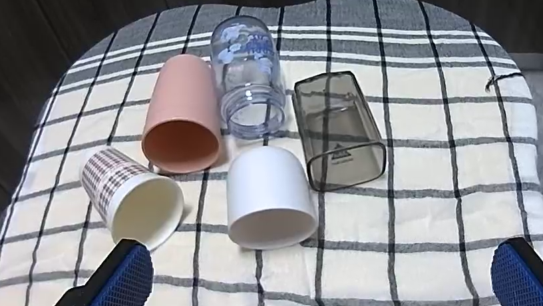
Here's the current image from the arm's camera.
Query: Before I do anything, I need to know how wide the white cup at (269, 197) is. Give it in inches. Just the number.
Result: 2.5
Query: Compare the white cup at (269, 197) with the pink cup at (180, 140): which one is closer to the camera?
Result: white cup
Query: What's the straight distance from the pink cup at (180, 140) over to the white cup at (269, 197)? Give it in inches. Just the number.
Result: 5.8
